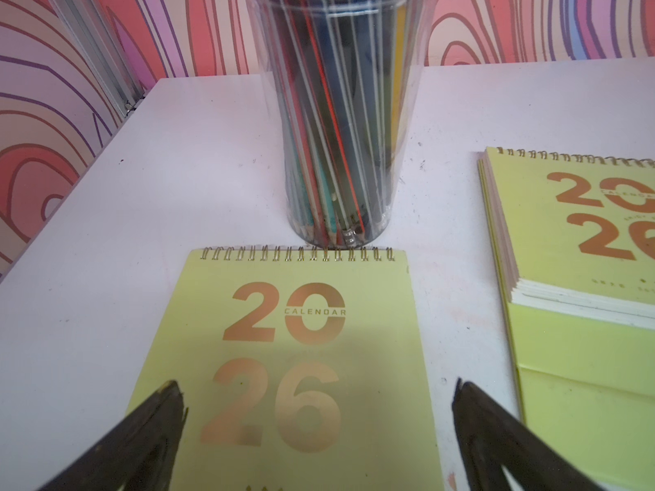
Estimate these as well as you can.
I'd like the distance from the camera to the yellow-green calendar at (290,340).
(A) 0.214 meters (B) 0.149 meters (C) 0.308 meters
B
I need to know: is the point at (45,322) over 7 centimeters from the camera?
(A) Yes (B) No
A
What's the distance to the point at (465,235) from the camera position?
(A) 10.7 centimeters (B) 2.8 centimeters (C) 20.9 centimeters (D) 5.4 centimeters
C
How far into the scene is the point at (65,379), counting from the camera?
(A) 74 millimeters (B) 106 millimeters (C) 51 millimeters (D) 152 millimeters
D
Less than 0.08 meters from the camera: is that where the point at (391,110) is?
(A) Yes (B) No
B
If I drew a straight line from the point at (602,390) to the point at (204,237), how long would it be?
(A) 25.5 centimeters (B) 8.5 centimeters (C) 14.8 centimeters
A
